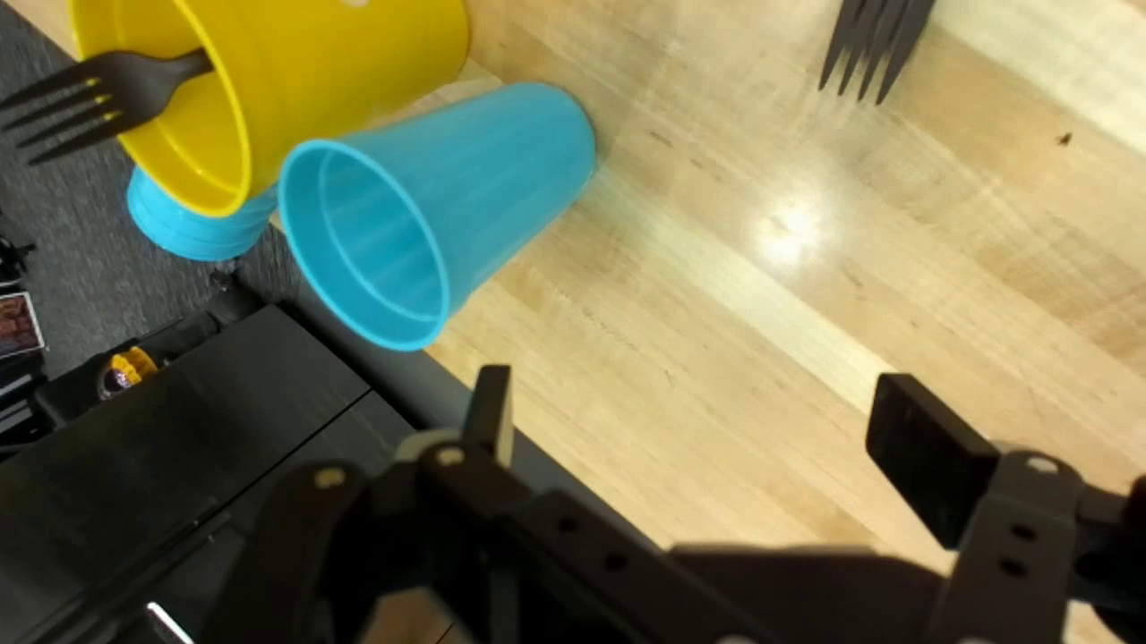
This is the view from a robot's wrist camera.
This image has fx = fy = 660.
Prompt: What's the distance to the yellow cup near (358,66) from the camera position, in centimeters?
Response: 23.9 centimeters

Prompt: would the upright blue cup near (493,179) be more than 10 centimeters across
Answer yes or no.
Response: no

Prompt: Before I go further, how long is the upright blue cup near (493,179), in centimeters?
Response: 11.9 centimeters

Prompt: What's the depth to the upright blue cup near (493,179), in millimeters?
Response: 222 millimeters

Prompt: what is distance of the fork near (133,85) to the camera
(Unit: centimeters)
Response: 23.7 centimeters

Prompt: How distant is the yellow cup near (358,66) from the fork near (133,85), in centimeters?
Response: 8.1 centimeters

